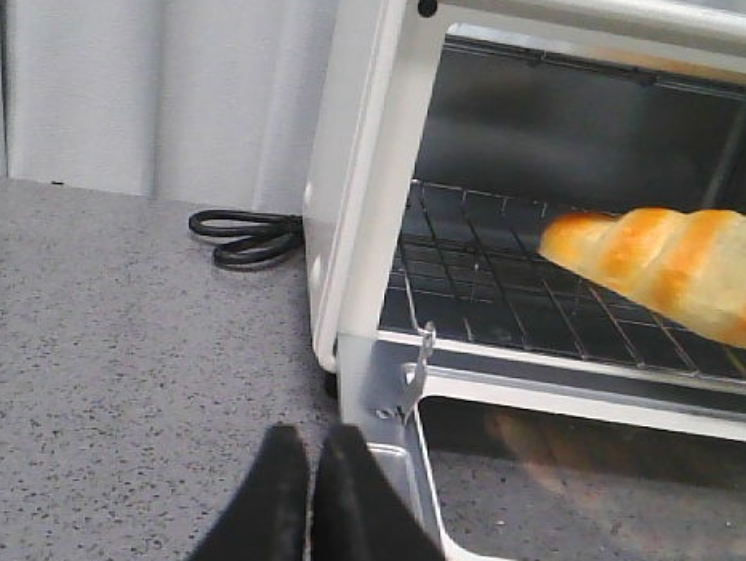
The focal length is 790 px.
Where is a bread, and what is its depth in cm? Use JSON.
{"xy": [740, 278], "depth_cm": 32.5}
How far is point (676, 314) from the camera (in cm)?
33.9
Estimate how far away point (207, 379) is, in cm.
39.2
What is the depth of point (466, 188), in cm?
52.1
